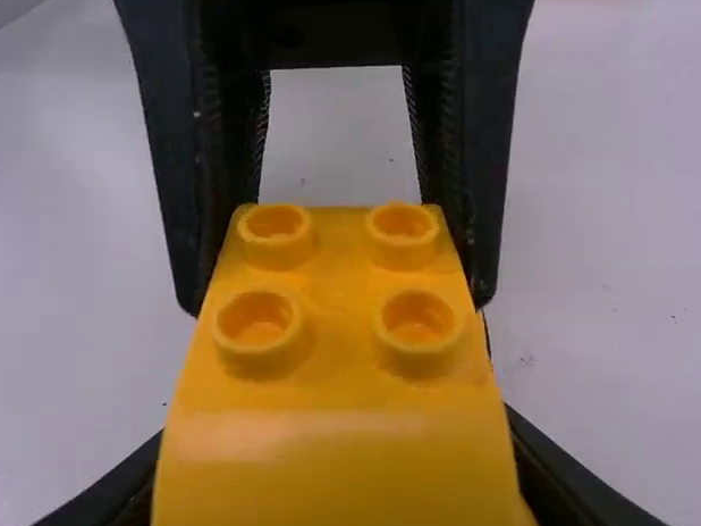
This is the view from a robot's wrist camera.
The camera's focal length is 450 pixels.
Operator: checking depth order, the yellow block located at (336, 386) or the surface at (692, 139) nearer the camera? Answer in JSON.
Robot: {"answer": "yellow block located at (336, 386)"}
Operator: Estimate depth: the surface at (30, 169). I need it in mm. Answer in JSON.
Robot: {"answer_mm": 188}
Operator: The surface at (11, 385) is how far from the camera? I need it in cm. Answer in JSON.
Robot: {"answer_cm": 11.6}
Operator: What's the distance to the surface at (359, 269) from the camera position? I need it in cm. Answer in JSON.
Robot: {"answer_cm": 7.3}
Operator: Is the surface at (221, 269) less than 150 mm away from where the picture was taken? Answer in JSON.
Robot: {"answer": true}
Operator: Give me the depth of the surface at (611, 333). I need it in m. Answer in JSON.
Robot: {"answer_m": 0.122}
